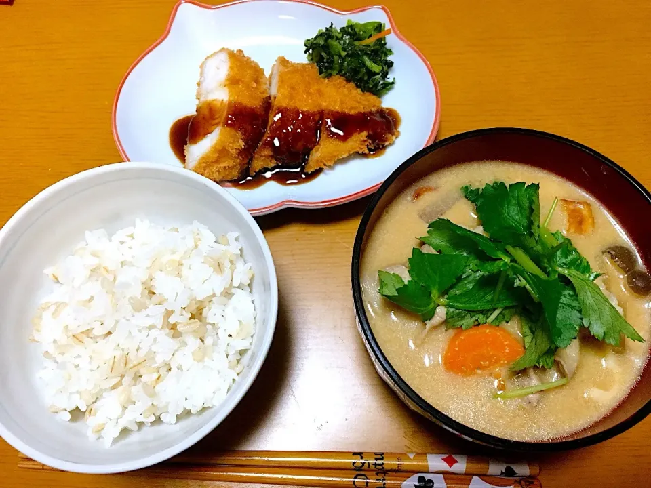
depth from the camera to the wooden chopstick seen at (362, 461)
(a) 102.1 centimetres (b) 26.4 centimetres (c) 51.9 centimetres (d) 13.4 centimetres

b

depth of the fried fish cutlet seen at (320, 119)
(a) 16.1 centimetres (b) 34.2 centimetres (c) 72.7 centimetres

b

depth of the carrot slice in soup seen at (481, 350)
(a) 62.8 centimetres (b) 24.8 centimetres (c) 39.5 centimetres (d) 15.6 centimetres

b

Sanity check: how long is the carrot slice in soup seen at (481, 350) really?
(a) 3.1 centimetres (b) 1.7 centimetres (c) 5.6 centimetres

a

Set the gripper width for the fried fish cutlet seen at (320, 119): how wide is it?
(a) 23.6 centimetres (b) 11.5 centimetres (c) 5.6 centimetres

c

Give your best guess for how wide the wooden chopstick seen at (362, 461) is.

0.7 centimetres

